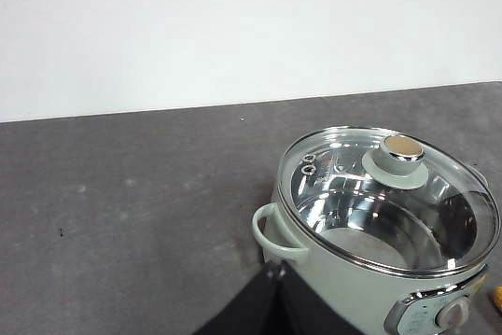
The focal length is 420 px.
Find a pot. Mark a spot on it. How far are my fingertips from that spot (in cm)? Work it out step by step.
Where the fingertips would meet: at (276, 274), depth ≈ 13.3 cm
Pot: at (383, 220), depth ≈ 55.7 cm
Forward = object depth - fingertip depth = 55.7 - 13.3 = 42.4 cm
Right of the fingertips ≈ 14.0 cm
Down from the fingertips ≈ 1.5 cm
Total distance = sqrt(forward^2 + right^2 + down^2) = sqrt(42.4^2 + 14.0^2 + 1.5^2) = 44.7 cm
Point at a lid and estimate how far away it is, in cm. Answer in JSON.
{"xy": [413, 200], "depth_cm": 53.7}
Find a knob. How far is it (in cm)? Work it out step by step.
Location: (453, 314)
Edges: (438, 325), (469, 304)
Span in pixels = sqrt((469 - 438)^2 + (325 - 304)^2) = 37 px
True span ≈ 3.5 cm
Distance from the camera = focal length * true span / span in pixels = 420 * 3.5 / 37 = 39.7 cm
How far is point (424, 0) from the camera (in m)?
0.85
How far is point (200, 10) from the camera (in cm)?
70.6
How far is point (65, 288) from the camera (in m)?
0.48
